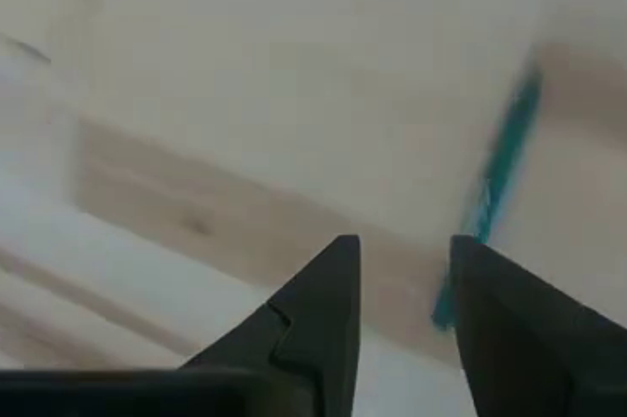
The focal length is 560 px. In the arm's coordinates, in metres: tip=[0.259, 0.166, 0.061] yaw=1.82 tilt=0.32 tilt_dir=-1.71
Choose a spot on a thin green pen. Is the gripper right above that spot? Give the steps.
Thin green pen: at (491, 194)
Where the gripper would land: (455, 166)
Gap right in the picture ≈ 0.012 m
Gap up in the picture ≈ -0.009 m
Picture right, in the arm's axes = (cos(yaw), sin(yaw)) = (cos(1.82), sin(1.82)) = (-0.247, 0.969)
Picture up, in the arm's axes = (-sin(yaw), cos(yaw)) = (-0.969, -0.247)
Move = gap right × picture right + gap up × picture up = 0.012 × (-0.247, 0.969) + (-0.009) × (-0.969, -0.247) = (0.006, 0.014) m
Goal = tip + move = (0.259, 0.166) + (0.006, 0.014) = (0.265, 0.180) m
Distance to move = √(0.006² + 0.014²) = 0.015 m
Lined up (within 0.02 m)? 0.015 < 0.02, so yes
